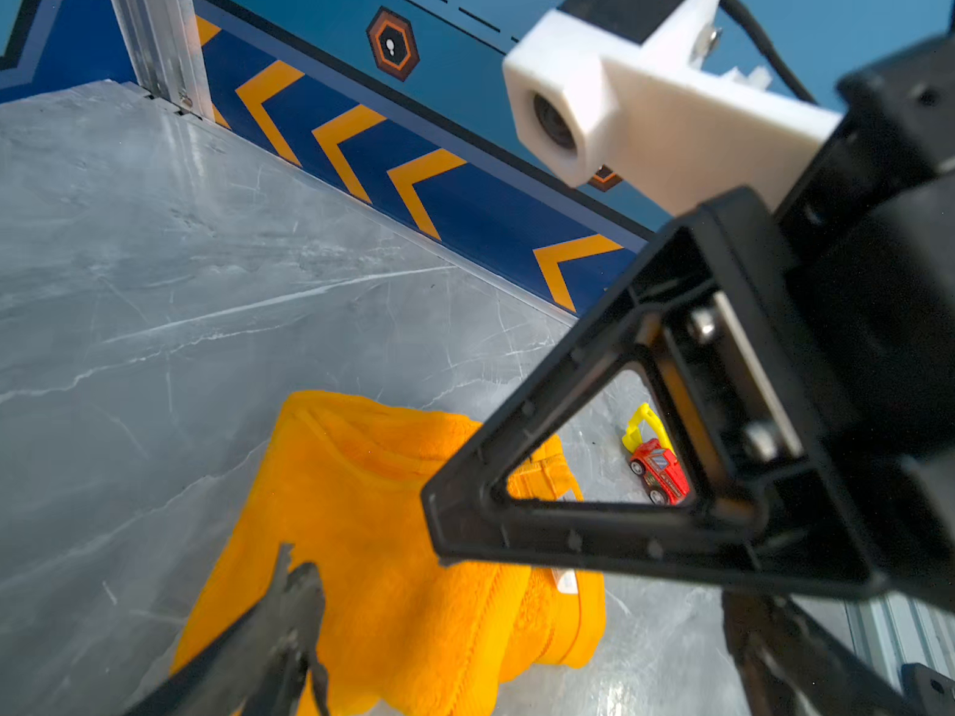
Follow the gripper's pointing line: does it get within 40 mm of the cloth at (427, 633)?
Answer: No
How far must the end effector move forward until its tips are level with the cloth? Reply in plain English.
Answer: The approach-axis offset between the TCP and the cloth is 26 mm.
